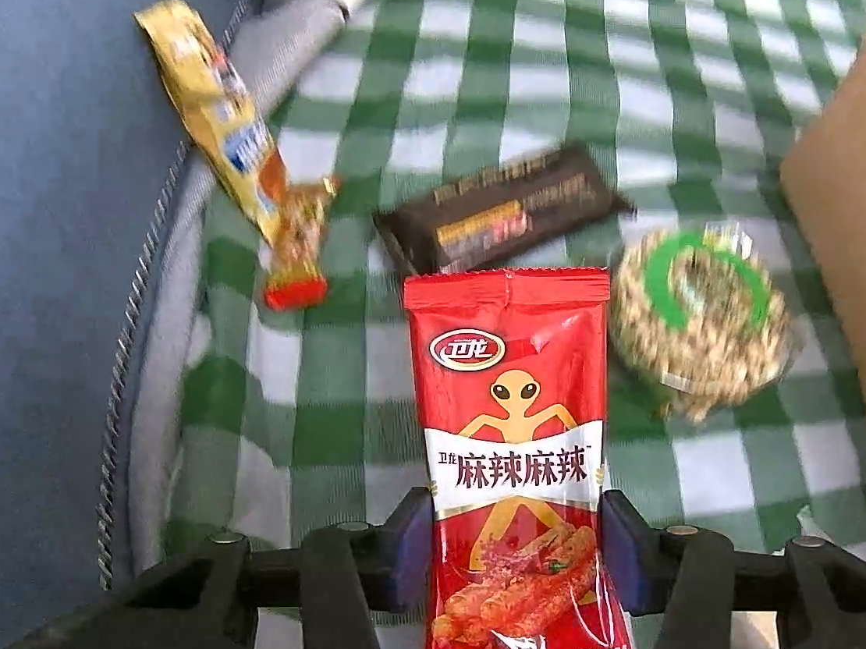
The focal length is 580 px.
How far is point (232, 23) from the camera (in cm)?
27.2
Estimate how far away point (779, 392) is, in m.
0.249
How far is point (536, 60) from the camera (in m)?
0.312
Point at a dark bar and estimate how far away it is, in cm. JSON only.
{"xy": [505, 209], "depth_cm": 25.0}
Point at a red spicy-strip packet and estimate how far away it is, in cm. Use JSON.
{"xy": [516, 435], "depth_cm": 15.5}
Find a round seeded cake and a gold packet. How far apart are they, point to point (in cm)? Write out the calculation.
Round seeded cake: pixel (700, 326), depth ≈ 22.9 cm
Gold packet: pixel (224, 131), depth ≈ 20.6 cm
Gap across the image ≈ 21.3 cm
Depth gap = 22.9 - 20.6 = 2.3 cm
Distance = √(gap across the image² + depth gap²) = √(21.3² + 2.3²) = 21.4 cm
